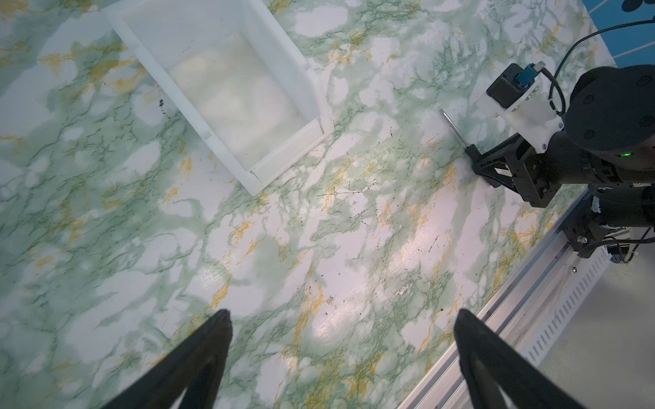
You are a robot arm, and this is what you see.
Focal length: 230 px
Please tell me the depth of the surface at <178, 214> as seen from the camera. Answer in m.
About 0.253 m
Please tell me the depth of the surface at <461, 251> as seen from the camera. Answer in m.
About 0.344 m
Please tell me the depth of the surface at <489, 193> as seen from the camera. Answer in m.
About 0.367 m
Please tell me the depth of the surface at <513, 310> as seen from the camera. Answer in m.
About 0.356 m
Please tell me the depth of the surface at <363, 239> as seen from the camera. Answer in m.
About 0.306 m
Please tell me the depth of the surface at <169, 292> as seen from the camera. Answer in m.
About 0.244 m
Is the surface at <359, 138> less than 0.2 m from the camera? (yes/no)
No
